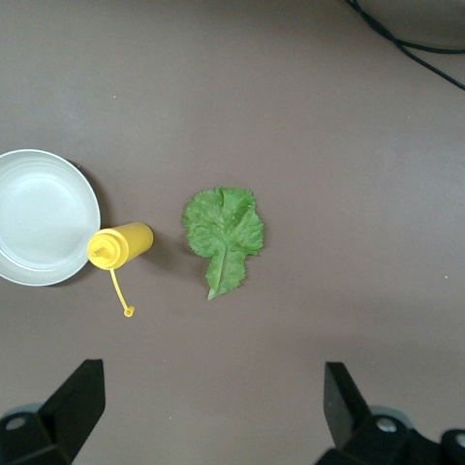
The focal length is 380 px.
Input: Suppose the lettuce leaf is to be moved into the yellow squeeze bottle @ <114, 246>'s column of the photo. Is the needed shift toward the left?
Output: Yes
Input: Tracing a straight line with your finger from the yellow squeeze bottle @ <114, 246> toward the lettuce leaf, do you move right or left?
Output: Right
